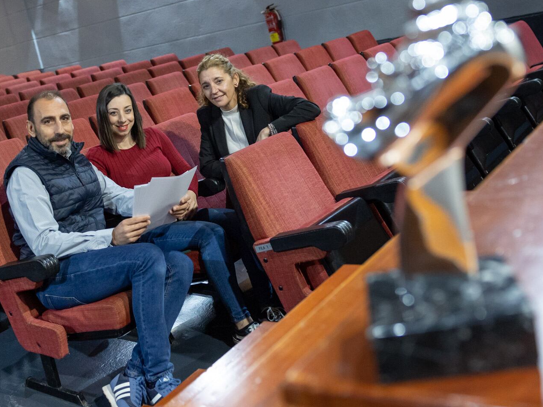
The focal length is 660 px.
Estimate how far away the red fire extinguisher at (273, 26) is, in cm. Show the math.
Edges: (269, 5), (280, 42)
Actual size ≈ 35.0 cm
Size in the image = √((280 − 269)² + (42 − 5)²) = 39 px
Depth = focal length × actual size / size in the image = 660 × 35.0 / 39 = 592.3 cm
